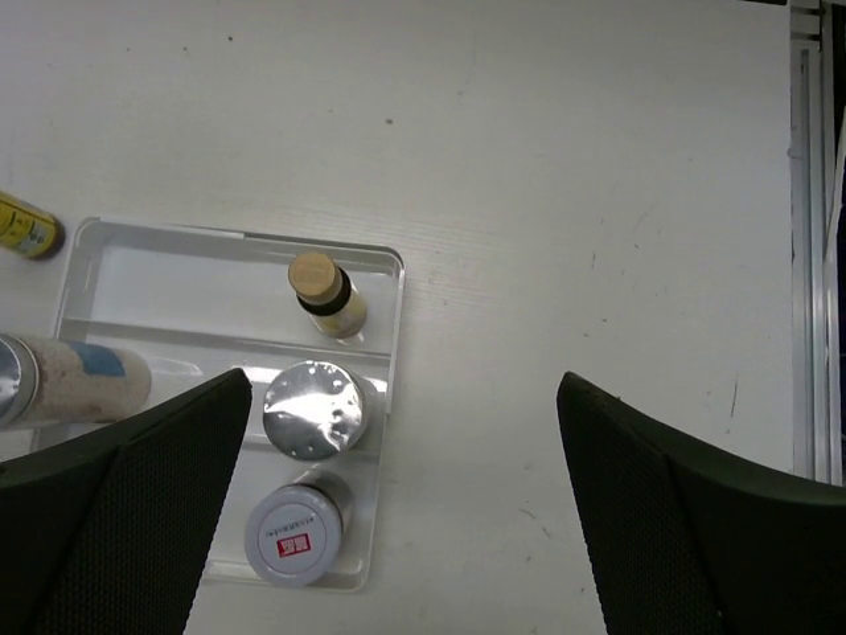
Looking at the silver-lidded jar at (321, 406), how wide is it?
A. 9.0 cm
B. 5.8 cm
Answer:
B
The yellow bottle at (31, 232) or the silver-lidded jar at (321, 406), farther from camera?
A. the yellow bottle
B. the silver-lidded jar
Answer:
A
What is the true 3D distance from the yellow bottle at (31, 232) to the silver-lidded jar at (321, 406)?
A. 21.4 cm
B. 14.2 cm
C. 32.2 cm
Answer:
C
